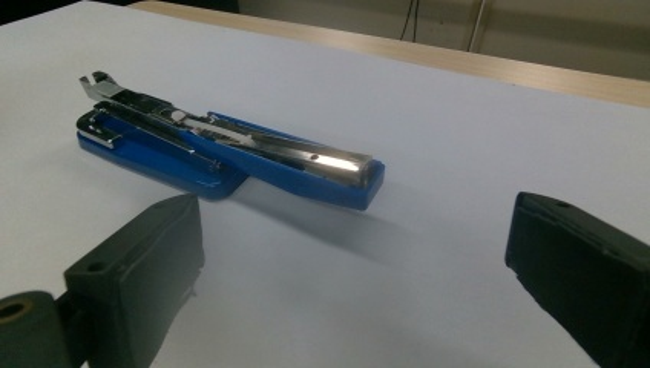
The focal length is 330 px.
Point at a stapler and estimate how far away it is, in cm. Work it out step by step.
Pixel: (195, 151)
Endpoints: (210, 198), (234, 119)
Apparent size = √((234 - 210)² + (198 - 119)²) = 83 px
Real size ≈ 4.7 cm
Depth = focal length × real size / apparent size = 330 × 4.7 / 83 = 18.7 cm
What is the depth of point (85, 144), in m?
0.22
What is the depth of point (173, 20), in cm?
41.3
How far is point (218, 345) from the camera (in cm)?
13.3
